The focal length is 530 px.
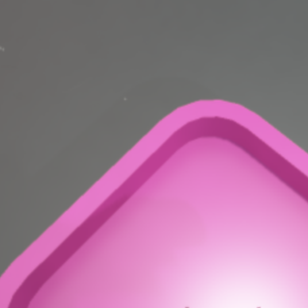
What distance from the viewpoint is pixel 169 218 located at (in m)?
0.160

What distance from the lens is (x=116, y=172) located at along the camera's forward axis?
151mm

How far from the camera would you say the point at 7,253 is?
163 millimetres

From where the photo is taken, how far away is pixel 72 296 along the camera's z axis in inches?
6.07

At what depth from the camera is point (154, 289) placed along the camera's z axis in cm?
15.2

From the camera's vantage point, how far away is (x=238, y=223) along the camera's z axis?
0.157m

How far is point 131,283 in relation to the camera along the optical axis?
15.4 cm

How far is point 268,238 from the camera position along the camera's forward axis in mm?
154

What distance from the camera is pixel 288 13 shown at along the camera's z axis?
0.615 ft
